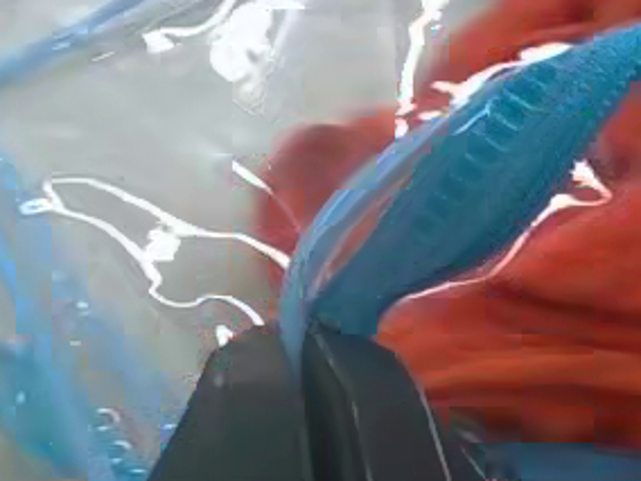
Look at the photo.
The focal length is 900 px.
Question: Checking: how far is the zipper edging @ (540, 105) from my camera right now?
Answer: 9.3 centimetres

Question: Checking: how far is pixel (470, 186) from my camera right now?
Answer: 9.3 centimetres

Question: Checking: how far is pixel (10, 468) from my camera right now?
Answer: 15.8 centimetres

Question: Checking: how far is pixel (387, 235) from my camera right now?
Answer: 9.6 centimetres

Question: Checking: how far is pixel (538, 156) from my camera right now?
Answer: 9.3 centimetres

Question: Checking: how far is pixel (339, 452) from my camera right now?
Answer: 6.9 centimetres

